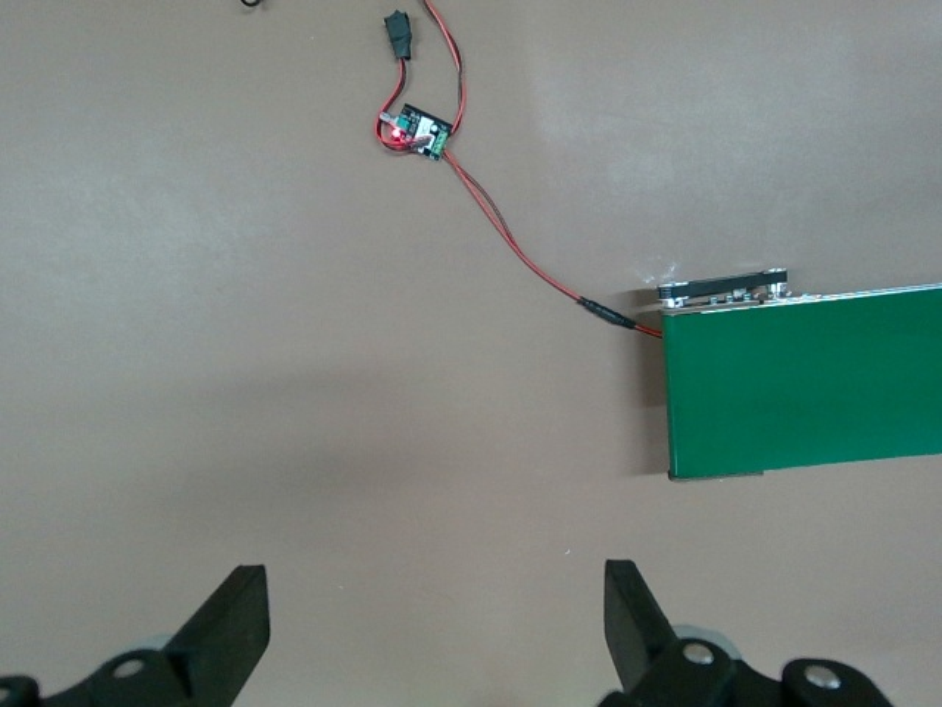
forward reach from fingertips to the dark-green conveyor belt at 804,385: 33.2 centimetres
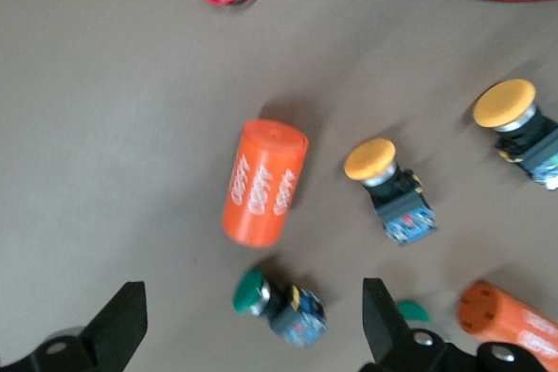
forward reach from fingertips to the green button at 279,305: 14.2 centimetres
